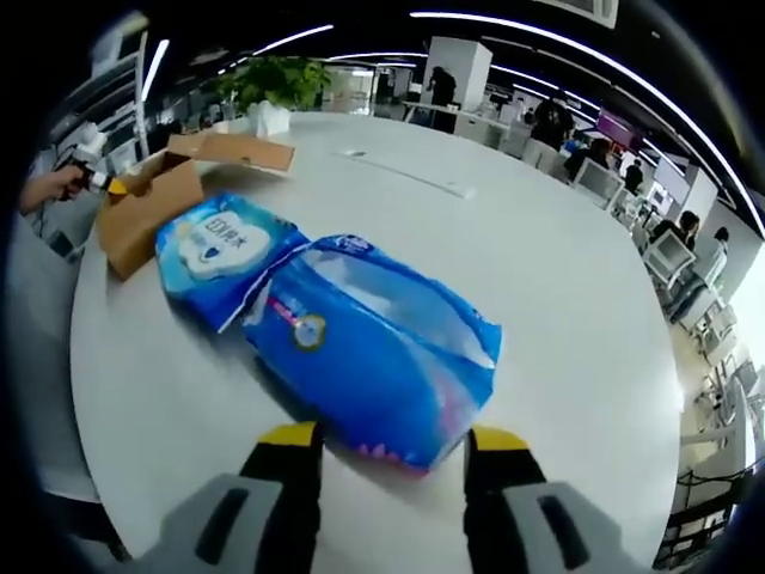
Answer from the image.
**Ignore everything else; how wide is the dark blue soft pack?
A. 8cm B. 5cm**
A.

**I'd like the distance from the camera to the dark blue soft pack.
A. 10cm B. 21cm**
A.

